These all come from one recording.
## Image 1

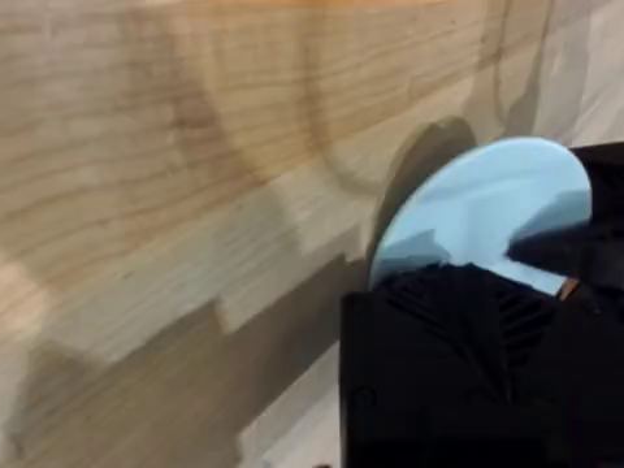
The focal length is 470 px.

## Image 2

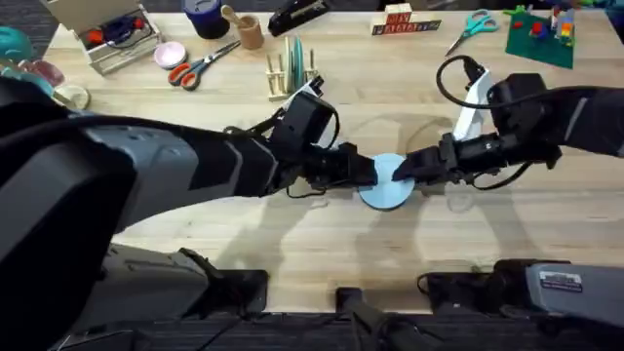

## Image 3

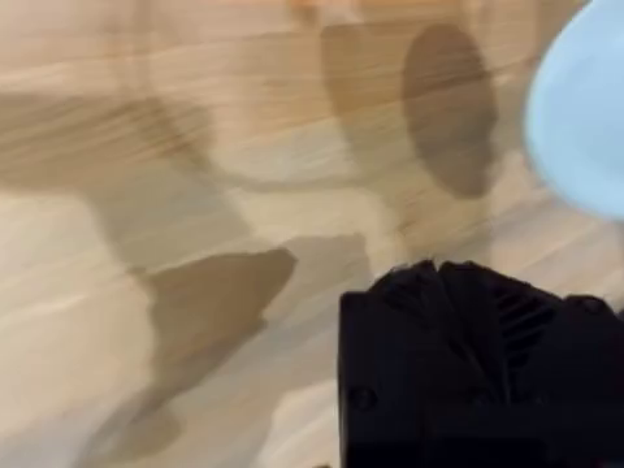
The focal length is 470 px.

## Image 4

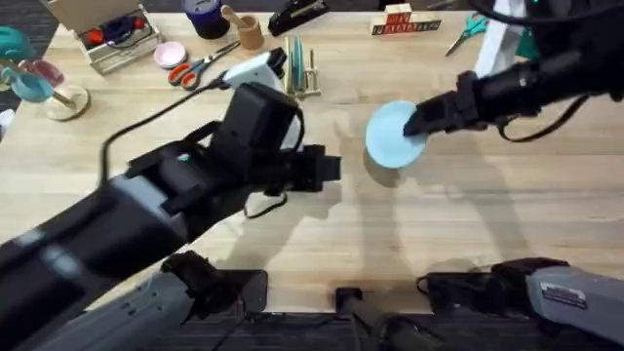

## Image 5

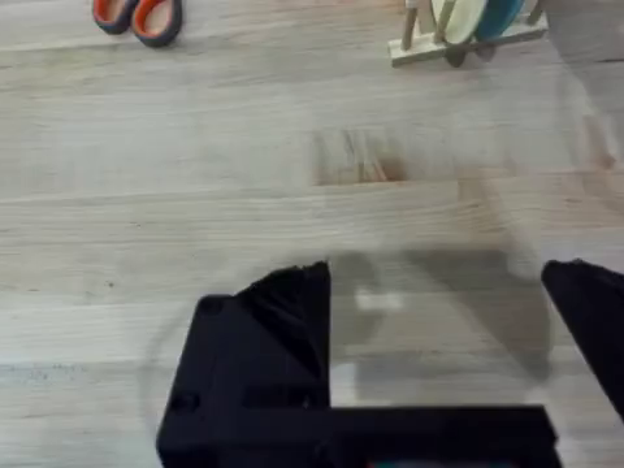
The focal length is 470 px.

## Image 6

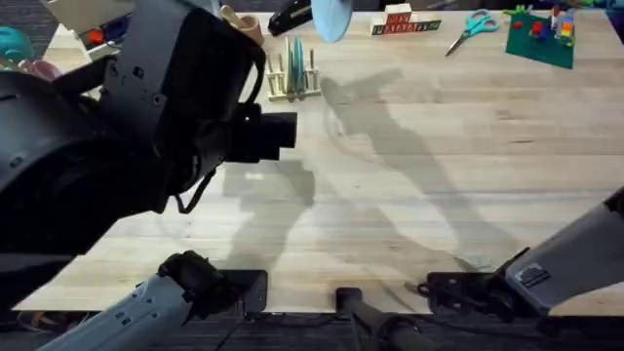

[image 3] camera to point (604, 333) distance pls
roughly 144 mm
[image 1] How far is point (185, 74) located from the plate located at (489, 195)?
roughly 132 mm
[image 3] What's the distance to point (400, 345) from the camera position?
roughly 141 mm
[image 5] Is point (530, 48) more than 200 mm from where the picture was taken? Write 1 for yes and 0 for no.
1
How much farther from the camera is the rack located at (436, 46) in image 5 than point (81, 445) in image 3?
176 mm
